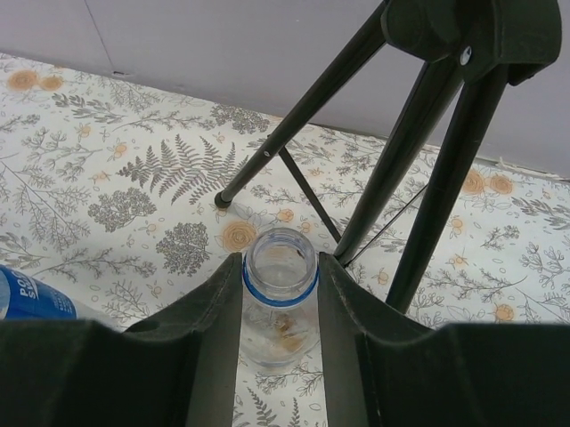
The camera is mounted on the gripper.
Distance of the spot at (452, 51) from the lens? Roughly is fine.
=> About 11 cm from the camera.
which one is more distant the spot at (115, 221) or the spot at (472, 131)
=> The spot at (115, 221) is the farther one.
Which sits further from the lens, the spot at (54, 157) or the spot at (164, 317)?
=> I think the spot at (54, 157).
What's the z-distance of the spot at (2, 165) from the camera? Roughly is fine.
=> Estimated at 42 cm.
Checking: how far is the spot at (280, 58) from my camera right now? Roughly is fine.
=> I'd estimate 41 cm.
